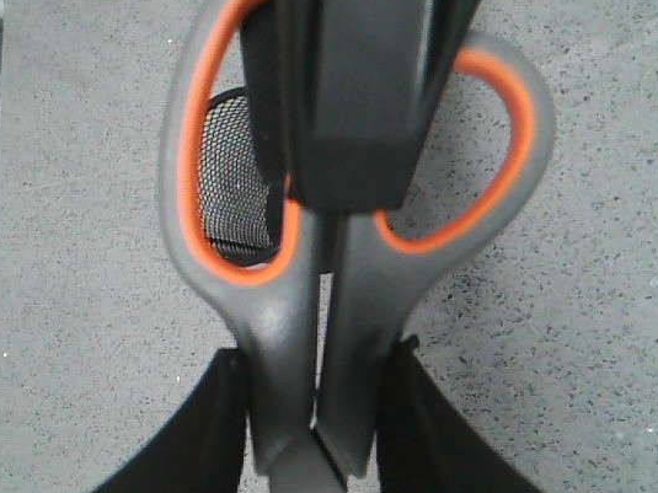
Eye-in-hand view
Measured from the camera, the point at (59, 74) is 50 cm away.
Of the point at (190, 247) and the point at (563, 90), the one farther from the camera is the point at (563, 90).
The 3D distance between the point at (190, 247) and the point at (433, 357) comes to 25 cm.
As the crow flies, the point at (604, 245) to the point at (59, 74) is 43 cm.
